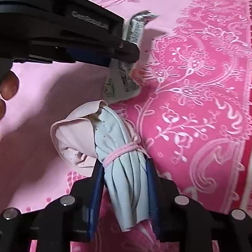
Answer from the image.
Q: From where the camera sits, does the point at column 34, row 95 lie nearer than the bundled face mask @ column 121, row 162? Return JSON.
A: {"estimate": false}
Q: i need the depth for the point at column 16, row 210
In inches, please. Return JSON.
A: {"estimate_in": 2.6}
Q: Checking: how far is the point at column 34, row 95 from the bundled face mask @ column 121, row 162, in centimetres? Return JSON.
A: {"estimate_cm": 15.7}
